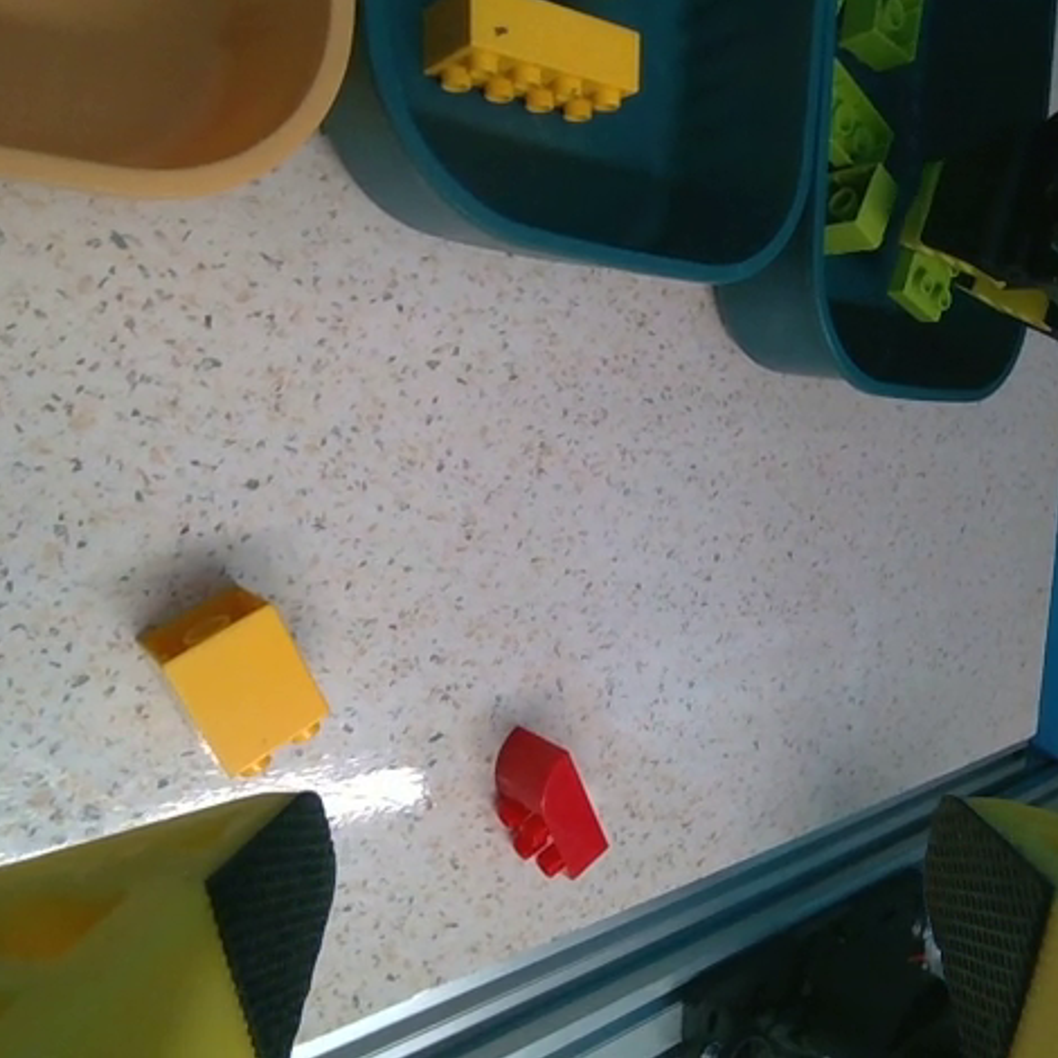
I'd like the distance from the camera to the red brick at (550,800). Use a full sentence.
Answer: The red brick at (550,800) appears at a camera distance of 30.8 cm.
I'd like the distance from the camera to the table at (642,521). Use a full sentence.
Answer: The table at (642,521) appears at a camera distance of 36.1 cm.
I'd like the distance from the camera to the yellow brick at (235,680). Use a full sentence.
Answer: The yellow brick at (235,680) appears at a camera distance of 23.3 cm.
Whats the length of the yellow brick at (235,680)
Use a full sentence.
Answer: The length of the yellow brick at (235,680) is about 4.8 cm.
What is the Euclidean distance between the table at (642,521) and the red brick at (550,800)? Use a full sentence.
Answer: Measured point to point, the table at (642,521) and the red brick at (550,800) are 11.7 cm apart.
